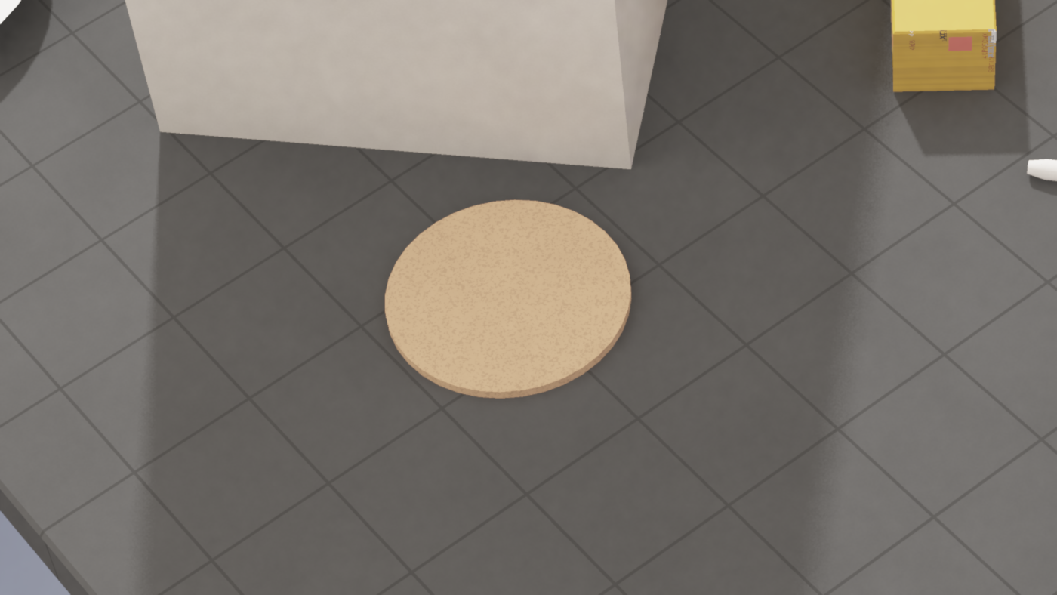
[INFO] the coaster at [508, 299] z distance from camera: 1.27 meters.
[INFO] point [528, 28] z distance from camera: 1.25 meters.
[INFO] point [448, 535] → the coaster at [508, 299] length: 0.11 meters.
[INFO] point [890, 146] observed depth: 1.30 meters.
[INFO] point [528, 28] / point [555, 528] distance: 0.20 meters.
